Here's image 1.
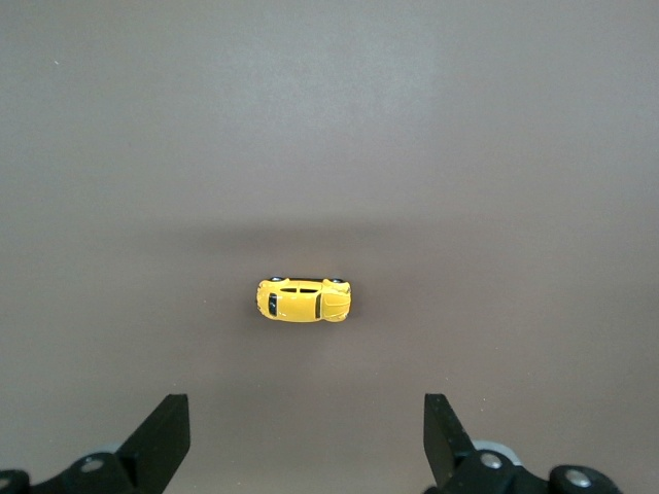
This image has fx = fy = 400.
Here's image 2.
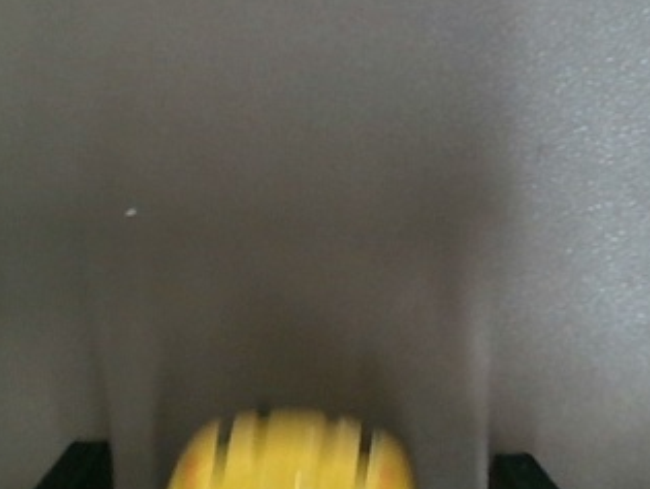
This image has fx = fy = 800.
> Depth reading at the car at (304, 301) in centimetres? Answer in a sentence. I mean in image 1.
It's 41.6 centimeters away.
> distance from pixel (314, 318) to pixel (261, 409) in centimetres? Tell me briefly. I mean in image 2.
Best guess: 1.9 centimeters.
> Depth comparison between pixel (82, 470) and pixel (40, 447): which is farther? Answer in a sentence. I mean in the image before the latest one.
That's pixel (40, 447).
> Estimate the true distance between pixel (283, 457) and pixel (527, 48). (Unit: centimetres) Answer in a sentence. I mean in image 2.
The distance is about 7.8 centimeters.
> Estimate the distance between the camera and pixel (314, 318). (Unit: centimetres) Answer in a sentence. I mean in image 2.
That's 14.4 centimeters.
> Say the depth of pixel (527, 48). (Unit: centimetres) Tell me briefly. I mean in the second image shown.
13.2 centimeters or so.
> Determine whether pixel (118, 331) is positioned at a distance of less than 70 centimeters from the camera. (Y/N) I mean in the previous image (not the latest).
Y
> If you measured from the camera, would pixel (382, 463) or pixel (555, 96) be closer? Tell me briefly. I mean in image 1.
Pixel (555, 96), by the look of it.
